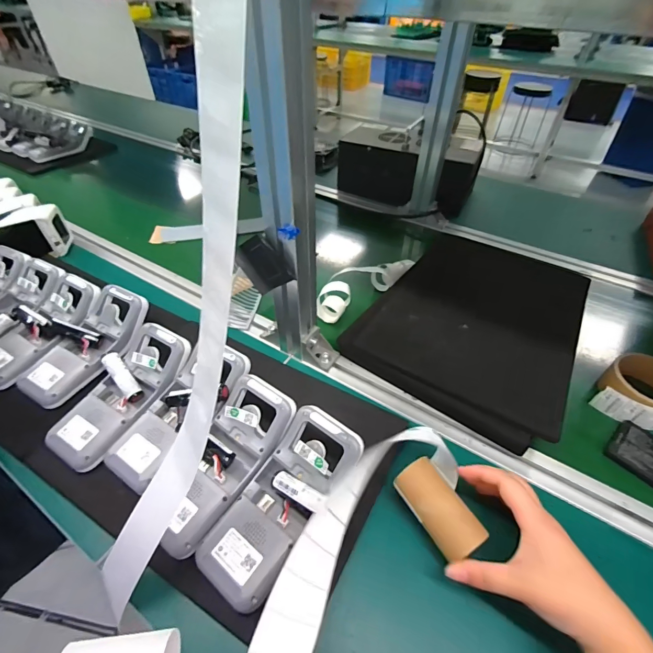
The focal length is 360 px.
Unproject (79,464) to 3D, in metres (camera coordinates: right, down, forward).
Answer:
(-0.255, 0.143, 0.372)

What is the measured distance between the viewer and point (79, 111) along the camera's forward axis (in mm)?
1563

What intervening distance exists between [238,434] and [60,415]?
215 mm

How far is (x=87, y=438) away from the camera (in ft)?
1.261

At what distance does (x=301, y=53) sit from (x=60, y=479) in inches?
18.02

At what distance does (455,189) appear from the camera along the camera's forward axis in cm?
74.9

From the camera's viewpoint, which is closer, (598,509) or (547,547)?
(547,547)

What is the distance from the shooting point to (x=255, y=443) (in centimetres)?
36.7

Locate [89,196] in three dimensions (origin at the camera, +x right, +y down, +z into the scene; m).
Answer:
(-0.675, -0.370, 1.024)

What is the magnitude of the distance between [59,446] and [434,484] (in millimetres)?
388

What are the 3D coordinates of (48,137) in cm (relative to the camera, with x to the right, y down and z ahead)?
(-76.1, -51.8, 98.6)

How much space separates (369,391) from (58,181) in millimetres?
999

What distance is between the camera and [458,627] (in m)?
0.300

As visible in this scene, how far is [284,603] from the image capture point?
0.260 m

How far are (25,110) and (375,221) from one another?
3.947ft

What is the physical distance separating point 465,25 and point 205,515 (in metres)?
0.727

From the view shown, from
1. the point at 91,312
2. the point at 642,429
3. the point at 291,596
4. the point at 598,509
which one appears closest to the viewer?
the point at 291,596

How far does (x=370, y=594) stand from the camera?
0.314 meters

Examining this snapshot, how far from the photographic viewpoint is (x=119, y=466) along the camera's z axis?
369 millimetres

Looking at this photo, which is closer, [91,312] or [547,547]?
[547,547]

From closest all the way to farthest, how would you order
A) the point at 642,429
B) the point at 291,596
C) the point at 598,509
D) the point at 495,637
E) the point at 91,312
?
the point at 291,596, the point at 495,637, the point at 598,509, the point at 642,429, the point at 91,312

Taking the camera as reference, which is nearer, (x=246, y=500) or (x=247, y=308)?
(x=246, y=500)

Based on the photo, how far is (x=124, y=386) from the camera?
41.8 centimetres
